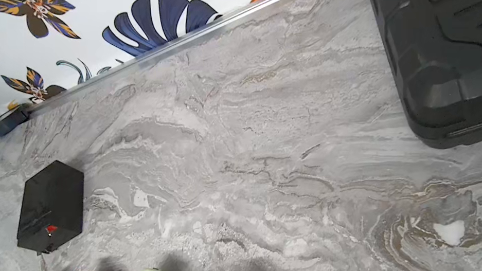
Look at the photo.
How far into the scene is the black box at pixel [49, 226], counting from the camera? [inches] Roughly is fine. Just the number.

18

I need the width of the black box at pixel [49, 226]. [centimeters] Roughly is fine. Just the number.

8

